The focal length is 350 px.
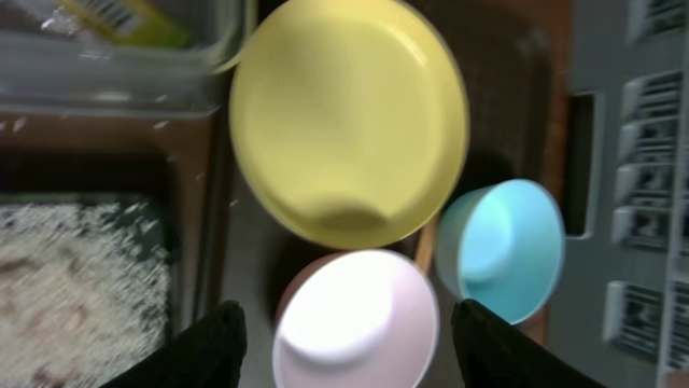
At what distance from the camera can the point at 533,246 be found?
32.1 cm

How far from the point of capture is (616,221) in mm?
326

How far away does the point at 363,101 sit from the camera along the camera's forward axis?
10.63 inches

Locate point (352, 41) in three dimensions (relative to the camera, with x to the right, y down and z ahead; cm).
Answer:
(0.4, -11.5, 26.3)

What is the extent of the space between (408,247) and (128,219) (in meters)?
0.204

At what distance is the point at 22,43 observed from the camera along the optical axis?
0.538ft

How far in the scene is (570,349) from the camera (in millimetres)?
355

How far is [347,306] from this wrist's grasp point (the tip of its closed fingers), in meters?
0.185

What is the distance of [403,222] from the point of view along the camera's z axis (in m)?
0.278

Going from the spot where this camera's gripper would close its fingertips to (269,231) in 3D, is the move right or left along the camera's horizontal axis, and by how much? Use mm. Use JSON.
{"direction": "left", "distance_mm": 53}

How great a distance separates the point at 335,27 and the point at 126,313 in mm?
235

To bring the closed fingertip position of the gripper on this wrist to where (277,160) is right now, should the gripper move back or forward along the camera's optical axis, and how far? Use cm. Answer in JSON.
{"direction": "forward", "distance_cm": 14.9}

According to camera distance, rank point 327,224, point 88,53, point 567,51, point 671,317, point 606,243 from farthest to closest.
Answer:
point 567,51 → point 606,243 → point 671,317 → point 327,224 → point 88,53

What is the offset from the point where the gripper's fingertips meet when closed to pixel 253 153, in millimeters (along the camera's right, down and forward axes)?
(-62, -61, 140)

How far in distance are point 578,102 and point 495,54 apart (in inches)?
4.57

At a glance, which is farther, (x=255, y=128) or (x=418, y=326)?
(x=418, y=326)

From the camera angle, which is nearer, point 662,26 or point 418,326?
point 418,326

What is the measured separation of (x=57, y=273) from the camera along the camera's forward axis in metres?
0.193

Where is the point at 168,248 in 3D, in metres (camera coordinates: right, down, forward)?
(-0.113, 0.034, 0.219)

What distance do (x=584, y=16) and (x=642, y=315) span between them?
298mm

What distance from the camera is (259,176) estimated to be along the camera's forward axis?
9.37 inches

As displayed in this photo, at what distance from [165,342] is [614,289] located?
0.381 m

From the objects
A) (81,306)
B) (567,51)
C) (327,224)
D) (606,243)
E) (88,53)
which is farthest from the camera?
(567,51)

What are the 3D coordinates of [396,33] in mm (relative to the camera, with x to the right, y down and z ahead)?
(38, -125, 271)

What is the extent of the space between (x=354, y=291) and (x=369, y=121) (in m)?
0.133

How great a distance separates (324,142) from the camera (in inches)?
10.19
